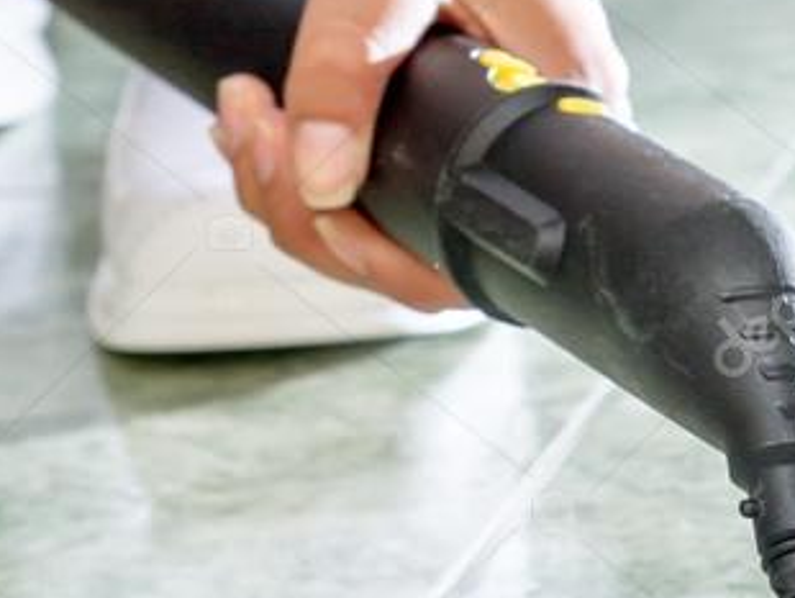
measured depth of the white shoe located at (211, 252): 6 ft.
